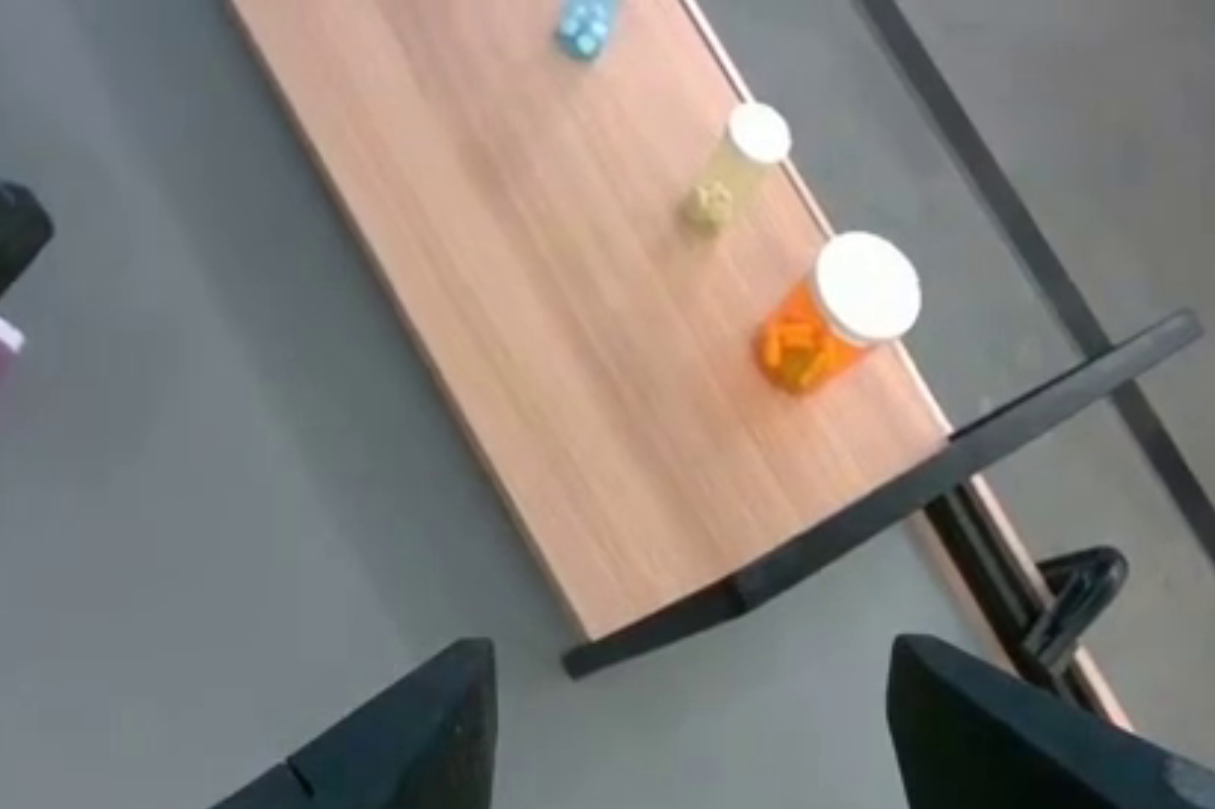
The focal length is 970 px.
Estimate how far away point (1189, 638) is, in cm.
152.4
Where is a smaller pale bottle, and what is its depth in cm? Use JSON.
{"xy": [754, 146], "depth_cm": 37.6}
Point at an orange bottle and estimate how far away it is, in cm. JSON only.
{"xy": [846, 312], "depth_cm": 36.4}
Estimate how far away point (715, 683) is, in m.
0.42
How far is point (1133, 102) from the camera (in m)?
1.81
